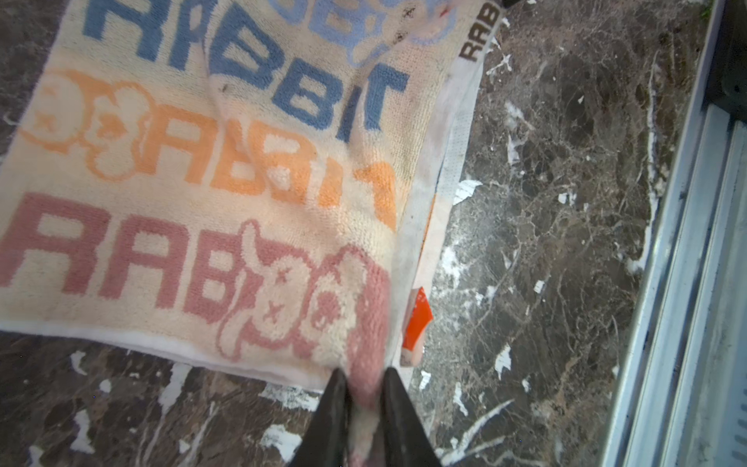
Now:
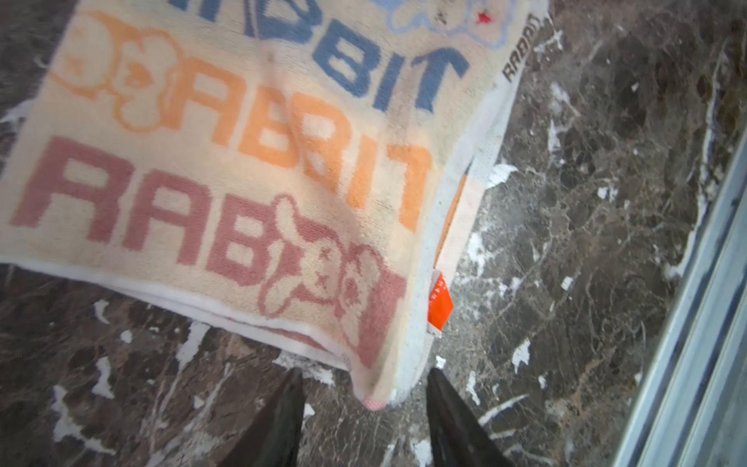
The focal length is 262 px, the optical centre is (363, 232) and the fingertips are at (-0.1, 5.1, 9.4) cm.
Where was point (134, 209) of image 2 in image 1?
[113, 257]
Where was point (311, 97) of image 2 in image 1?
[275, 133]
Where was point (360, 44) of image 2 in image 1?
[322, 79]
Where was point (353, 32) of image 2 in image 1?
[315, 68]
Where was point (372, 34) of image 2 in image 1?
[334, 69]
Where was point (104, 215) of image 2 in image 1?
[80, 265]
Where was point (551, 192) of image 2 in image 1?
[515, 202]
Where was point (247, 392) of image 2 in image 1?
[234, 430]
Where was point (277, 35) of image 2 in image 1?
[238, 75]
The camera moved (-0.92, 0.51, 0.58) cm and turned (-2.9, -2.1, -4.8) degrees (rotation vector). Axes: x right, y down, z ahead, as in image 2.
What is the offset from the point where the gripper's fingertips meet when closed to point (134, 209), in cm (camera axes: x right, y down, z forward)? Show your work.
Same point in image 1: (113, 257)
Lens distortion: small, but non-square pixels can throw off triangulation
Depth ≈ 13.7 cm
Right of the camera = (x - centre x) · depth / focal length = (134 - 363) · 13.7 / 262 = -12.0 cm
Down from the camera = (y - centre y) · depth / focal length = (209 - 232) · 13.7 / 262 = -1.2 cm
Offset = (right, down, depth) - fingertips = (-12.0, -1.2, 13.7) - (-0.1, 5.1, 9.4) = (-11.9, -6.3, 4.3) cm
Between the fingers? no
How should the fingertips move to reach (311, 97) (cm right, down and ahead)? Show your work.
Same point in image 1: (275, 133)
Lens distortion: small, but non-square pixels can throw off triangulation
Depth ≈ 13.0 cm
Right of the camera ≈ -2.5 cm
Down from the camera ≈ -6.3 cm
Offset = (right, down, depth) - fingertips = (-2.5, -6.3, 13.0) - (-0.1, 5.1, 9.4) = (-2.4, -11.4, 3.6) cm
Between the fingers? no
